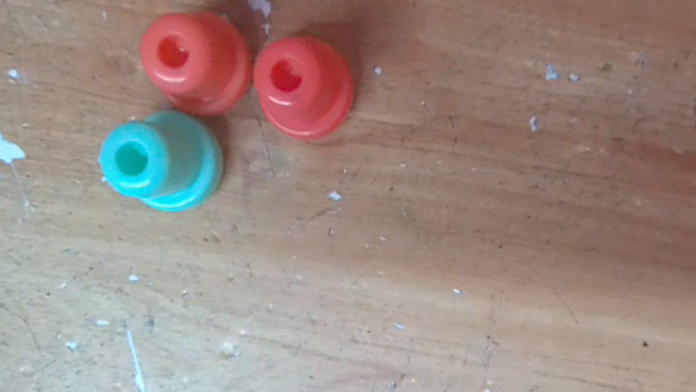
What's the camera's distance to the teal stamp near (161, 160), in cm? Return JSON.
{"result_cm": 16}
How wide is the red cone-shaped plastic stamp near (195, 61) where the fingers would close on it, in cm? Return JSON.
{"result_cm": 3}
